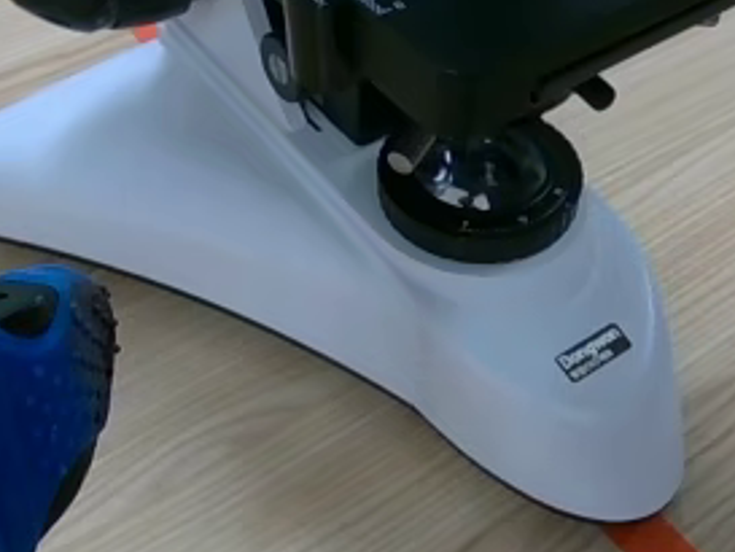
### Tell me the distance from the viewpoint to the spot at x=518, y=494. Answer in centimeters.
34.6 centimeters

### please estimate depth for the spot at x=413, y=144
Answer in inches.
12.6 inches

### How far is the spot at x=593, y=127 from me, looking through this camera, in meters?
0.473 meters

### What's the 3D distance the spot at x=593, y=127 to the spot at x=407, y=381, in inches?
7.3 inches

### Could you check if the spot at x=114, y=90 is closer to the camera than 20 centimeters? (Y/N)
N

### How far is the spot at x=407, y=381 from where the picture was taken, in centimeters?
34.4 centimeters

